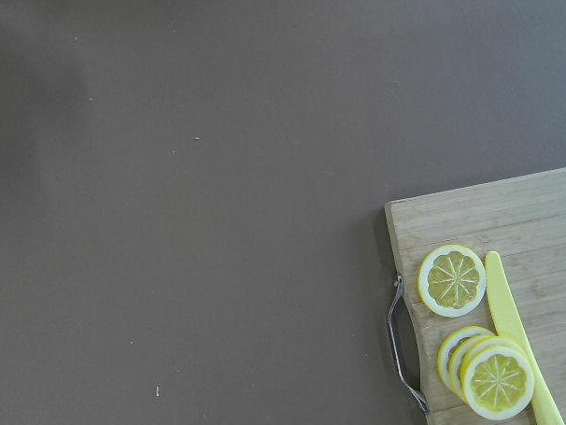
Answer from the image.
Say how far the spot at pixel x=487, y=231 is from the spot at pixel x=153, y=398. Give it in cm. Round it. About 31 centimeters
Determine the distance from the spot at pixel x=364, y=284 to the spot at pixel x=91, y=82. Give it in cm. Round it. About 28 centimeters
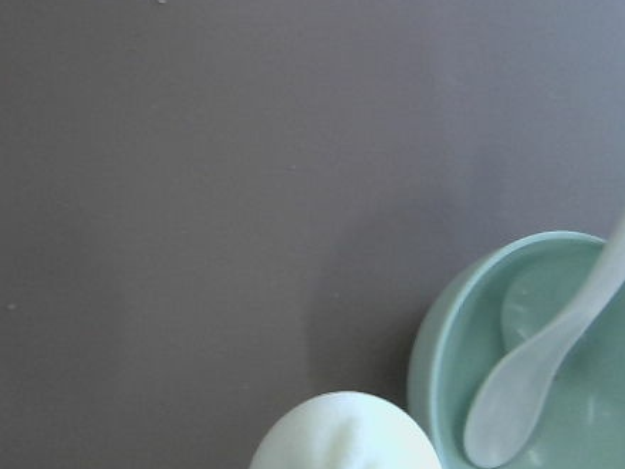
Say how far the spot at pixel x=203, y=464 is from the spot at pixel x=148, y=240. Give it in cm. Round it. About 10 centimeters
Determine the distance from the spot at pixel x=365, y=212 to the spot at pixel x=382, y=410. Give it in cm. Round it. About 16 centimeters
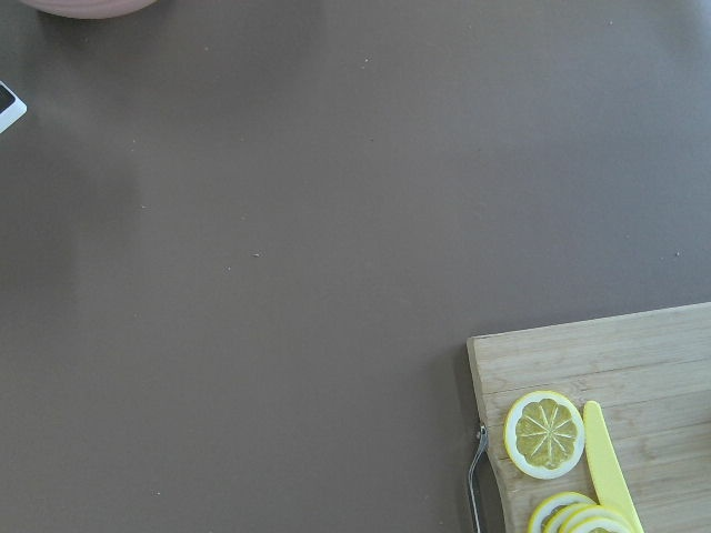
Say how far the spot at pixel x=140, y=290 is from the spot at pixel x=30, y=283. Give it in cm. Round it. About 8 centimeters
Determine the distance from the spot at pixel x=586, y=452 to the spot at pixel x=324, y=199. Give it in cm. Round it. About 26 centimeters
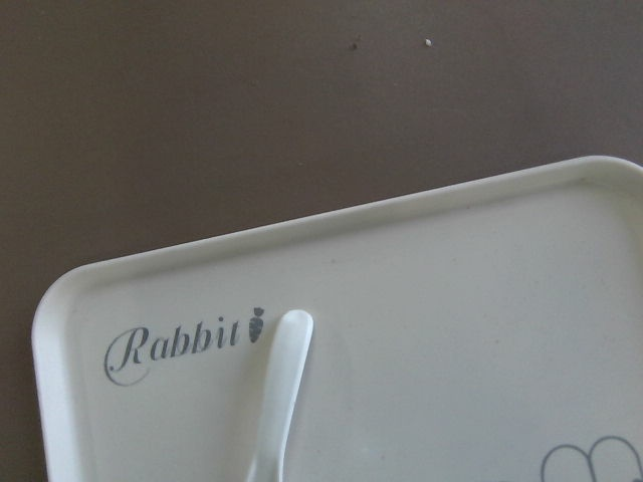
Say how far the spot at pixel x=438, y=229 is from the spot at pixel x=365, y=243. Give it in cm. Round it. About 4 centimeters
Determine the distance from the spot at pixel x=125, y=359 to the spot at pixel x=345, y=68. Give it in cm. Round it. About 19 centimeters
